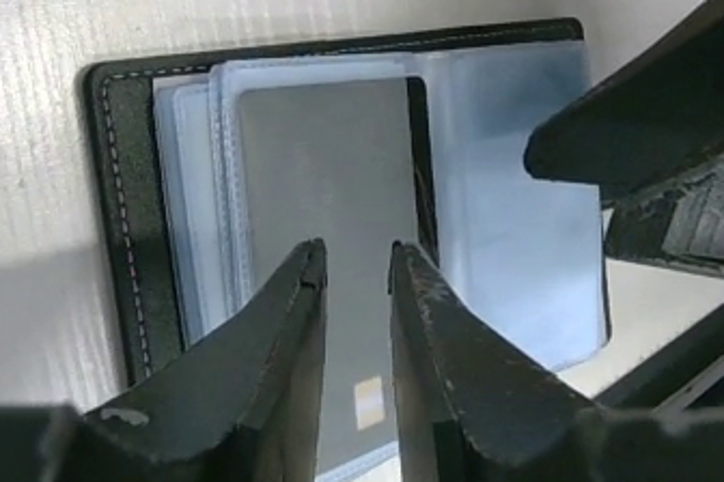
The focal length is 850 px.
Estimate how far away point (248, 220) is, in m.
0.167
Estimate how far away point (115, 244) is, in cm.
15.7
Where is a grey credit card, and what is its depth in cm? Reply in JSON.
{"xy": [339, 158], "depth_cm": 18.1}
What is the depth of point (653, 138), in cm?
21.4
